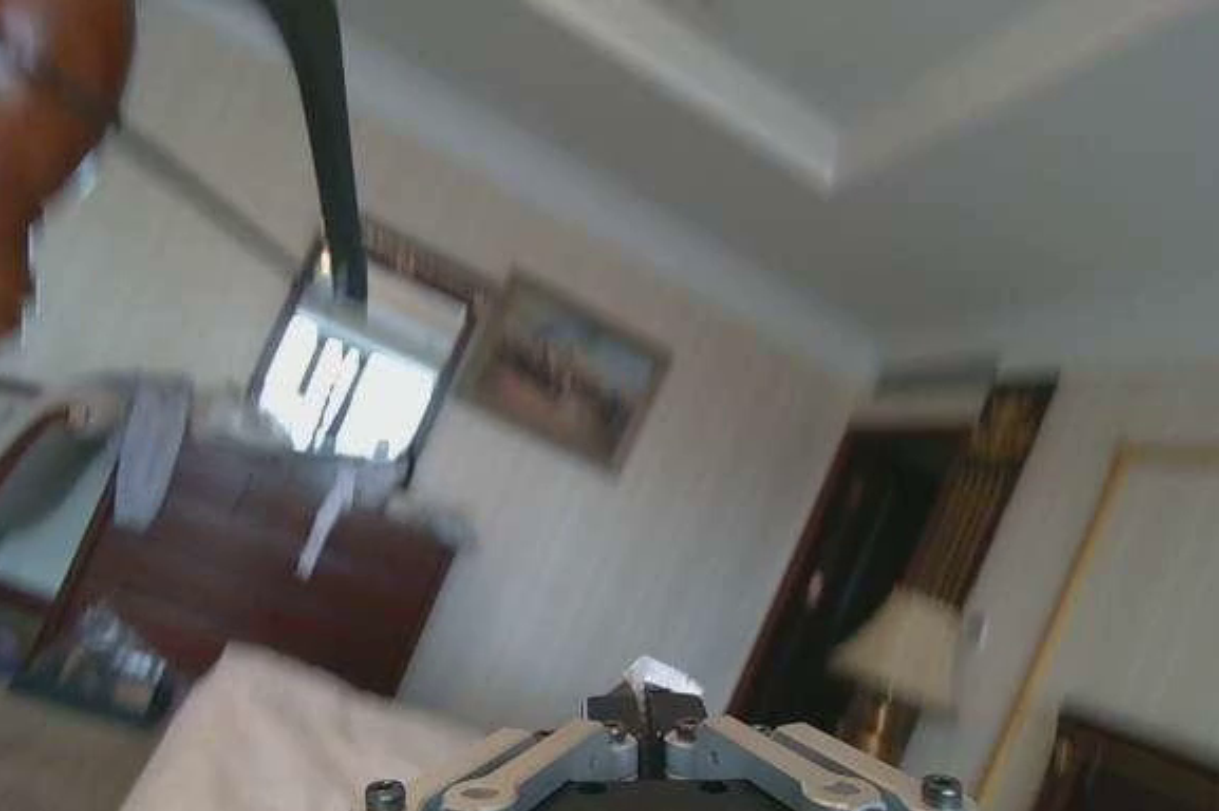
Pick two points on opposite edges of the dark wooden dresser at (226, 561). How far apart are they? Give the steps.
Real size ~ 114.4 cm
Edges: (88, 531), (429, 607)
Size in pixels = sqrt((429 - 88)**2 + (607 - 531)**2) = 349 px
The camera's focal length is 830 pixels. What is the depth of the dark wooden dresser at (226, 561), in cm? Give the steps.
Distance = focal length * real size / size in pixels = 830 * 114.4 / 349 = 272.1 cm
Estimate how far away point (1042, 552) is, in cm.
266.4
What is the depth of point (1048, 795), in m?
2.244
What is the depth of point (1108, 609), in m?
2.365
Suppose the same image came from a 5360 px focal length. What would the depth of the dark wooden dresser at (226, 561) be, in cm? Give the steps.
Distance = focal length * real size / size in pixels = 5360 * 114.4 / 349 = 1757.0 cm
